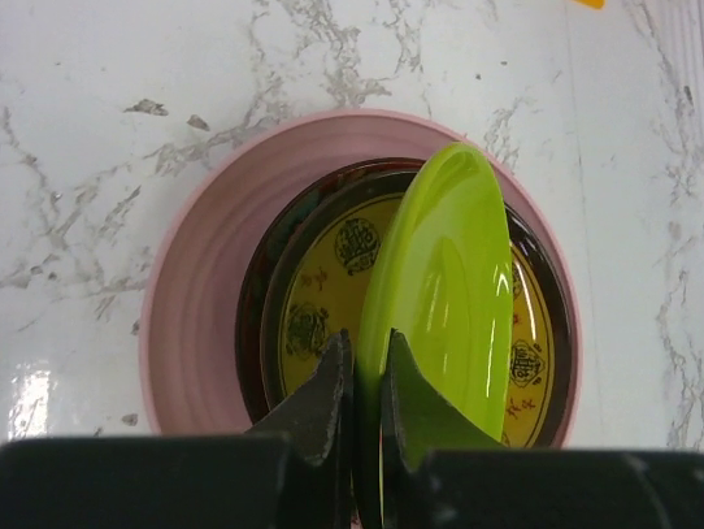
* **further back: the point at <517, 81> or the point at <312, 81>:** The point at <517, 81>.
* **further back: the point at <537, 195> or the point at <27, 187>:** The point at <537, 195>.
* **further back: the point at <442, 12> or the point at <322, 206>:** The point at <442, 12>.
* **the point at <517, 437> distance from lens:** 22 cm.
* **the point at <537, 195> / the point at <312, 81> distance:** 14 cm.
